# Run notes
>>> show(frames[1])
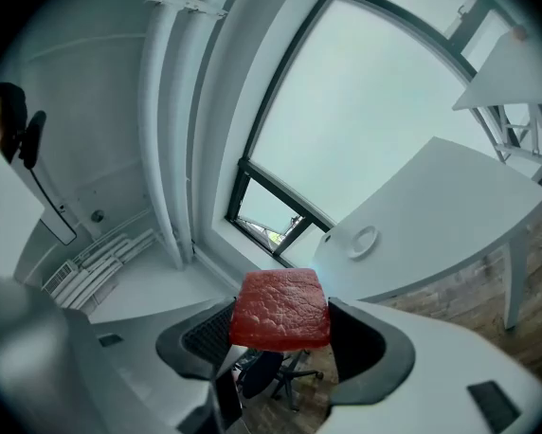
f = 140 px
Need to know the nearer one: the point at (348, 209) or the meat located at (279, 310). The meat located at (279, 310)
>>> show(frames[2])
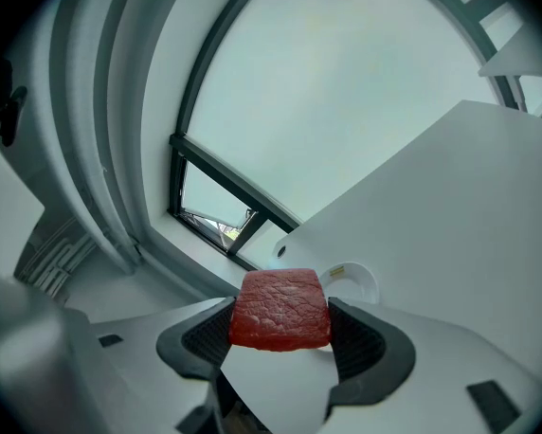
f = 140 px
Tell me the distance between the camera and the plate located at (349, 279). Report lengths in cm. 20.6 cm
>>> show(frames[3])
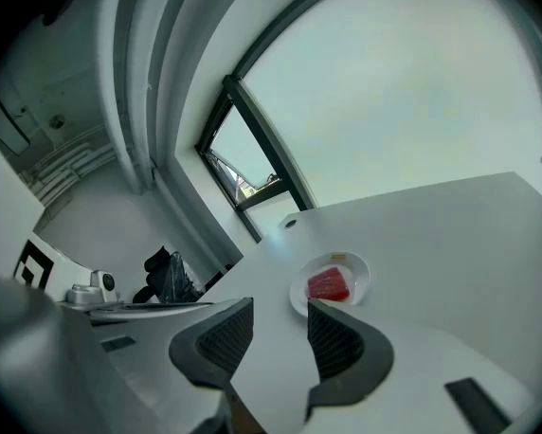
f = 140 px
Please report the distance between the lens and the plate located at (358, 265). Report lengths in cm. 22.2 cm
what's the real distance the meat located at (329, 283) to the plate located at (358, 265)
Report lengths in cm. 6.4 cm
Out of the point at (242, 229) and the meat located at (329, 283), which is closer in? The meat located at (329, 283)
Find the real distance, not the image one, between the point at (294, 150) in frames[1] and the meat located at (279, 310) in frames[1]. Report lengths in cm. 120.4 cm
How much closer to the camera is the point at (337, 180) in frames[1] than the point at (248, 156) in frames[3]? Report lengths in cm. 30.0 cm
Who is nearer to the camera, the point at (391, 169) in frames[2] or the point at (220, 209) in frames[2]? The point at (391, 169) in frames[2]
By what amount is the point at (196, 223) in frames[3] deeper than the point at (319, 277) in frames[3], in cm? 179.4 cm
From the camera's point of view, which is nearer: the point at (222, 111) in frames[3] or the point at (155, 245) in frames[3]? The point at (222, 111) in frames[3]
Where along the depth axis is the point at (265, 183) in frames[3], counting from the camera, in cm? 155.3 cm
